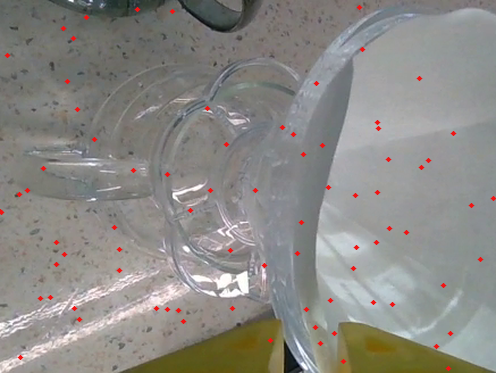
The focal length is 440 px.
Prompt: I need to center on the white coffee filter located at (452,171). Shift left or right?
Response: Right

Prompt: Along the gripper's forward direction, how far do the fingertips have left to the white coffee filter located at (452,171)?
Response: 6.4cm

